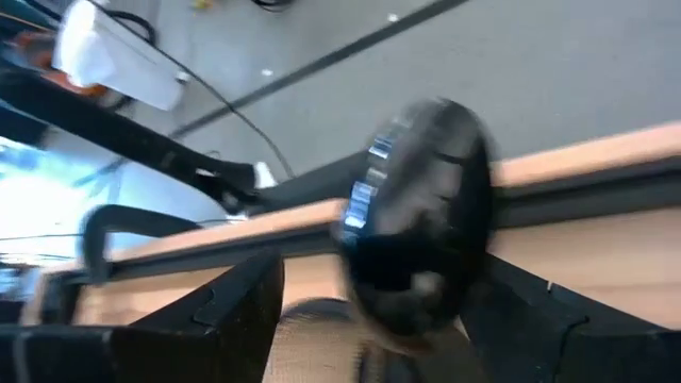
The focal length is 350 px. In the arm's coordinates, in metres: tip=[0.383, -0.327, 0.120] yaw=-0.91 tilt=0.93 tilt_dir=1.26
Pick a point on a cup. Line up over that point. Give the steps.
Cup: at (419, 250)
Spot straight below the gripper: (371, 252)
Error right in the image ≈ 0.019 m
Error up in the image ≈ -0.003 m
Image right, in the arm's axes = (cos(yaw), sin(yaw)) = (cos(-0.91), sin(-0.91)) = (0.614, -0.790)
Image up, in the arm's axes = (-sin(yaw), cos(yaw)) = (0.790, 0.614)
Move = error right * image right + error up * image up = 0.019 * (0.614, -0.790) + (-0.003) * (0.790, 0.614) = (0.009, -0.017) m
New position = tip + move = (0.383, -0.327) + (0.009, -0.017) = (0.392, -0.344) m
Distance to move = sqrt(0.009^2 + (-0.017)^2) = 0.019 m
Lined up already (within 0.02 m)? 0.019 < 0.02, so yes
